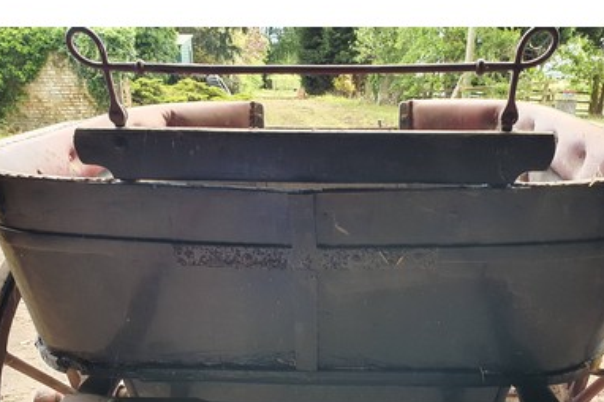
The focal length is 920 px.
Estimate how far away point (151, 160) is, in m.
1.462
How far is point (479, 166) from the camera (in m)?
1.435
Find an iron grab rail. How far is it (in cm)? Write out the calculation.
Pixel: (321, 70)
Endpoints: (84, 65), (554, 51)
Apparent span = √((554 - 84)² + (65 - 51)²) = 470 px
True span ≈ 81.2 cm
Depth = focal length × true span / apparent span = 920 × 81.2 / 470 = 158.9 cm
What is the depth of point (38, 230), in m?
1.497
